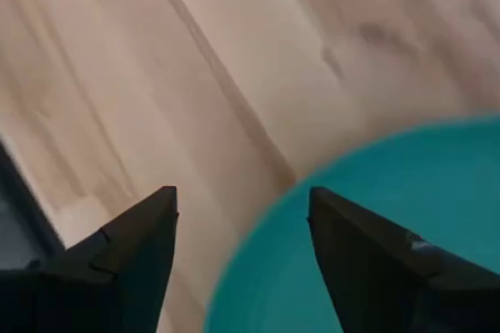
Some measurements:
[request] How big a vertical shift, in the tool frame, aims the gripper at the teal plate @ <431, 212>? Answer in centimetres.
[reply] down: 4.2
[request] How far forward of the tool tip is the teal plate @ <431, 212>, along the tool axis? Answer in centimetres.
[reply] 5.6
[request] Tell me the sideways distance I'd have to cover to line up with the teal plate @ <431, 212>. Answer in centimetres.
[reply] right: 10.0
